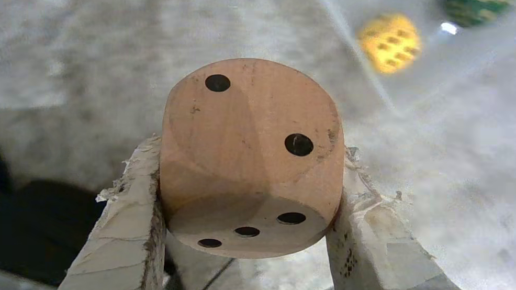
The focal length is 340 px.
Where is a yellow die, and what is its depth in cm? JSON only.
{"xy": [389, 42], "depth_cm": 36.4}
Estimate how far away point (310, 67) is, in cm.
42.8
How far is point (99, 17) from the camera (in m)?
0.391
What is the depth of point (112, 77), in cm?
42.7
